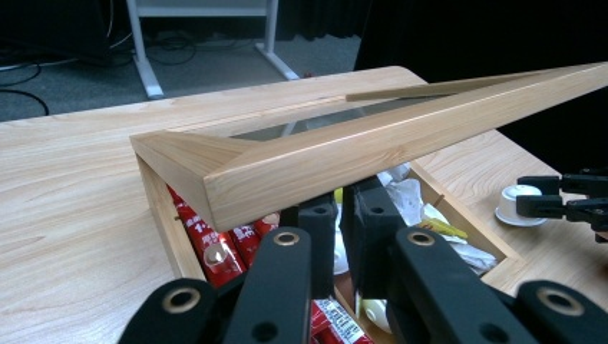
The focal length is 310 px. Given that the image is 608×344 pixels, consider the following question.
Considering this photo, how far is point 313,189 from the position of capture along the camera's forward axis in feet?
0.272

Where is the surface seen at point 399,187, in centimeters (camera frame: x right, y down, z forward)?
(8.8, 1.4, 28.3)

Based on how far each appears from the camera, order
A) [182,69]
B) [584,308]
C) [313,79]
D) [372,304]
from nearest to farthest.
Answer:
[584,308] → [372,304] → [313,79] → [182,69]

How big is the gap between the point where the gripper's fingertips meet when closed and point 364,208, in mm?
34

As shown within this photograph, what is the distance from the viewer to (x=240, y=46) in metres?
2.037

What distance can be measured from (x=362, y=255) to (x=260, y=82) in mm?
1779

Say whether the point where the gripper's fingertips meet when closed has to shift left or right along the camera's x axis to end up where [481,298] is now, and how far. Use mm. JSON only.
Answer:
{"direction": "right", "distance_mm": 19}

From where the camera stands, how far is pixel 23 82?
1.407 meters

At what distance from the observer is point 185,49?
187.7 cm

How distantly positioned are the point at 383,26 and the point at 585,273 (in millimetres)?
1149

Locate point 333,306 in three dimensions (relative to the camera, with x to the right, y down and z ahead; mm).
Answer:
(19, 81, 186)

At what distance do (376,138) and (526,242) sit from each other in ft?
1.200

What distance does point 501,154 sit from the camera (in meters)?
0.475

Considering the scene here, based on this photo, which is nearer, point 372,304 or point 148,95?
point 372,304

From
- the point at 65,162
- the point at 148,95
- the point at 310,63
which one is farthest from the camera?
the point at 310,63

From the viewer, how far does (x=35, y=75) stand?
57.47 inches

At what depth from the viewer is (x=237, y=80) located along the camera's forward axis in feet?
5.647

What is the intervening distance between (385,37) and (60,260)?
1.298 meters

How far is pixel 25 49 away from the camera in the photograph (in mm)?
1542

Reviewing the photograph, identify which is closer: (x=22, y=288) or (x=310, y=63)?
(x=22, y=288)

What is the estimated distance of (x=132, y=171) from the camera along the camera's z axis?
0.327 metres

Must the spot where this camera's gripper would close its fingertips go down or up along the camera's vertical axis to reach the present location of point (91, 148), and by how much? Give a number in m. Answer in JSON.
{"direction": "up", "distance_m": 0.032}

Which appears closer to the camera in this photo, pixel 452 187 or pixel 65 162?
pixel 65 162

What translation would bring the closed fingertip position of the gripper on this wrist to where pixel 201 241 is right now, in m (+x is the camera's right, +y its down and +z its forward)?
(-0.076, 0.038, 0.087)

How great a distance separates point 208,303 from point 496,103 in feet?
0.451

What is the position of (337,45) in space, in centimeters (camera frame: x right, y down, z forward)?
(26.9, -97.0, 237.7)

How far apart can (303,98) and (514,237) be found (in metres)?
0.337
